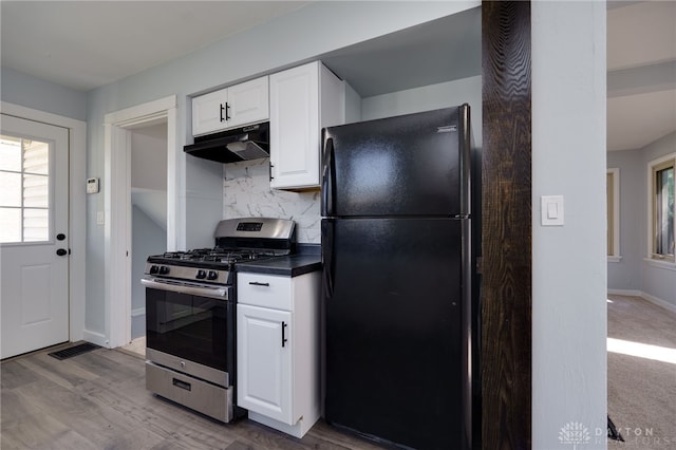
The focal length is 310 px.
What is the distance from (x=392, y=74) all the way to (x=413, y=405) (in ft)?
6.38

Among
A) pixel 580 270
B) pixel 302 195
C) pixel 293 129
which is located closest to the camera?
pixel 580 270

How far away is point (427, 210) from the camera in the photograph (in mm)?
1419

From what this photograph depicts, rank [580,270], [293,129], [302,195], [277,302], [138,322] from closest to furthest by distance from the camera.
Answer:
[580,270] → [277,302] → [293,129] → [302,195] → [138,322]

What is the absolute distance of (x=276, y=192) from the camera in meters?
2.42

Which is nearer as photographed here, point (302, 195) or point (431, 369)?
point (431, 369)

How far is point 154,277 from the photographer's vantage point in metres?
2.00

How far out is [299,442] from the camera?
1.61 m

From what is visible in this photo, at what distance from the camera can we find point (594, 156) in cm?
125

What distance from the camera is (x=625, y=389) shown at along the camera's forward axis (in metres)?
2.17

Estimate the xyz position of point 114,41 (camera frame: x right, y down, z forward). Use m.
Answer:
(-1.62, -1.33, 2.23)

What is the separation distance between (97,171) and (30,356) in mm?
1734

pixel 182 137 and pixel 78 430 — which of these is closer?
pixel 78 430

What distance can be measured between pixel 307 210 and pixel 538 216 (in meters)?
1.45

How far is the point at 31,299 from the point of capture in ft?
9.06

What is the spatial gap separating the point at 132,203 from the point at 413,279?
3.40m

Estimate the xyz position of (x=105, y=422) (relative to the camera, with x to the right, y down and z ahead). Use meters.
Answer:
(-1.35, 1.14, 1.78)

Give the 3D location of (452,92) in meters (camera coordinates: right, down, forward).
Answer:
(0.79, -0.92, 2.12)

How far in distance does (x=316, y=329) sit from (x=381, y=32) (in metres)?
1.67

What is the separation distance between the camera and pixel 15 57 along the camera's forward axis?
96.1 inches

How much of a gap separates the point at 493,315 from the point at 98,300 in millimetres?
3417

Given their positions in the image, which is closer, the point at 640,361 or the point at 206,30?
the point at 206,30

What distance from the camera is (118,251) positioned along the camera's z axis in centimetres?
288
